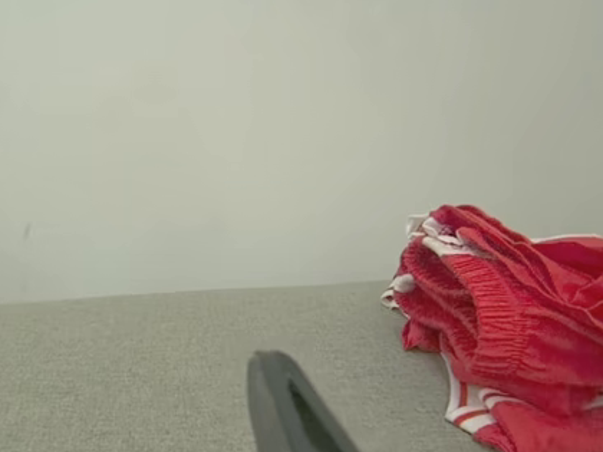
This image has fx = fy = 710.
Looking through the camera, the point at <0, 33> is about 0.604 m away.
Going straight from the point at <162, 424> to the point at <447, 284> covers 0.160 m.
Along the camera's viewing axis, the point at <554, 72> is 0.692 m out.
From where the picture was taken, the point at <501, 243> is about 0.373 m away.
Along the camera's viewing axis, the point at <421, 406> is 0.354 m out.
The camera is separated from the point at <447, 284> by 0.383 m.
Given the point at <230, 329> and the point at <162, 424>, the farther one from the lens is the point at <230, 329>.
